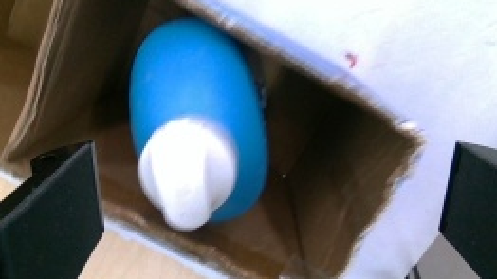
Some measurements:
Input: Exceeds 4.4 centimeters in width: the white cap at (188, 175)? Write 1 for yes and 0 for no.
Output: 0
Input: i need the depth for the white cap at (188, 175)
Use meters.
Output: 0.130 meters
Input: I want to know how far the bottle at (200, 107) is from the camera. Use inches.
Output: 5.8 inches
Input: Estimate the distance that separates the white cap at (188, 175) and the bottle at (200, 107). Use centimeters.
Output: 2.9 centimeters
